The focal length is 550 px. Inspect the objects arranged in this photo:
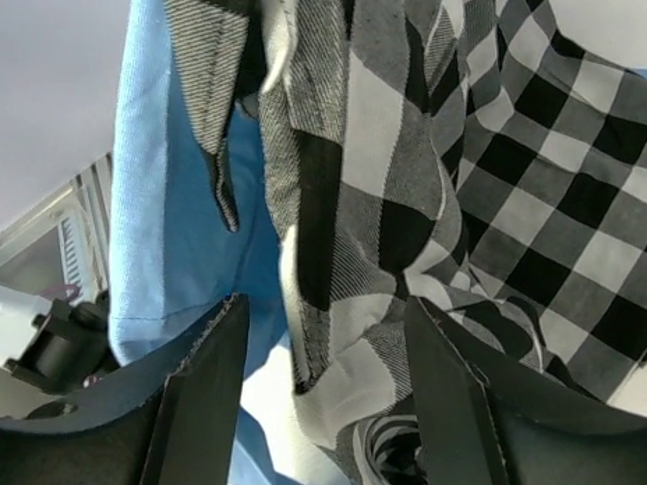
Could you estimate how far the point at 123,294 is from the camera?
0.181 metres

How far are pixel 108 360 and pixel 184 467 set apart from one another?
21.03 inches

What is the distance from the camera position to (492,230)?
47.4 centimetres

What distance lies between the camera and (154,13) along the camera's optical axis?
0.159m

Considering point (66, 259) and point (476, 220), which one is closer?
point (476, 220)

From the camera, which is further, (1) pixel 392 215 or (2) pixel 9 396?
(2) pixel 9 396

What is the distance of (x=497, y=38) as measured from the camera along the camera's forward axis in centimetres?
43.9

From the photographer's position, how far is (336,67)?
0.441ft

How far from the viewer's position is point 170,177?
17.2cm

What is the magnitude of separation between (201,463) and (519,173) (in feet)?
1.427

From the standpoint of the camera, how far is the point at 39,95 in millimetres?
675

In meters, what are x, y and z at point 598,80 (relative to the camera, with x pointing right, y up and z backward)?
(0.253, 0.149, -0.489)

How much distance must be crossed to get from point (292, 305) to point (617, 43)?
52.8 cm

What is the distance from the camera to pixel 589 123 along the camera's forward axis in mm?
481

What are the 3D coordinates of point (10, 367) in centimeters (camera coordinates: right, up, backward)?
(-28.4, -11.3, -49.9)

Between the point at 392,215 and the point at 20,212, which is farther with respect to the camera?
the point at 20,212

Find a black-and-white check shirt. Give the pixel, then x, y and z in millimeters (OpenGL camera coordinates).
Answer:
(544,152), at (196, 80, -477)

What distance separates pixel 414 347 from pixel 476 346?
0.031 m
